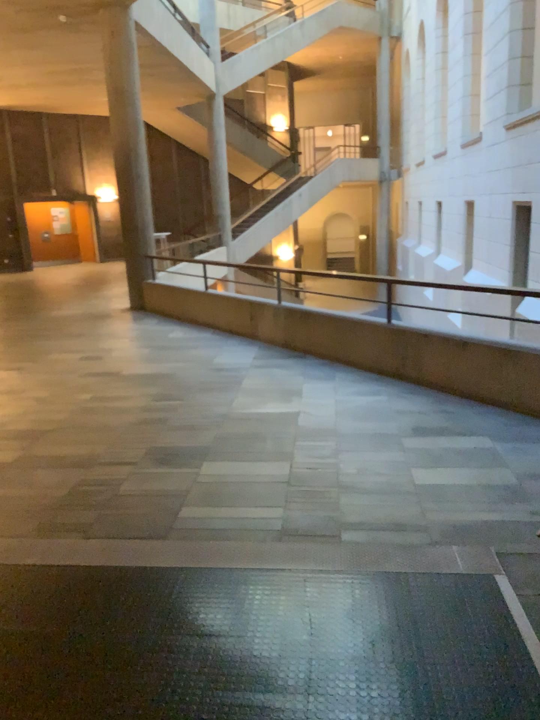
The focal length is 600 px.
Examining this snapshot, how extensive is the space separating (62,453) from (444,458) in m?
2.64

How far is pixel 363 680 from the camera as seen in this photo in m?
2.08

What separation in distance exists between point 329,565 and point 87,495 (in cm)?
161

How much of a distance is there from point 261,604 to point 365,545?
2.24 ft

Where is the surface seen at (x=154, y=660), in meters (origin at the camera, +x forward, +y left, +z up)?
(2.21, 0.42, -1.13)

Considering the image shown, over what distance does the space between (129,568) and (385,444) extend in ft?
6.71

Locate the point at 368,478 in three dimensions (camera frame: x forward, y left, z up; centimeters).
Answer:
(371, -61, -78)

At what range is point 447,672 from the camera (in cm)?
210

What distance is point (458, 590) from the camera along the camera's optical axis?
8.40 ft

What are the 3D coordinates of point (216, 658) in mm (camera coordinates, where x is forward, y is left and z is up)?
(2207, 191, -1120)

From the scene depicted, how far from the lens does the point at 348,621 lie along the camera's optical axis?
2385mm

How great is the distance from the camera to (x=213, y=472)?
3.88 meters

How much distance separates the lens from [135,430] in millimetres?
4660

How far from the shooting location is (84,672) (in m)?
2.17

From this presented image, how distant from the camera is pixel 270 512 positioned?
11.0 ft

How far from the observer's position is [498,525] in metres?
3.10

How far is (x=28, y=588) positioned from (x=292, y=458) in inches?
73.1
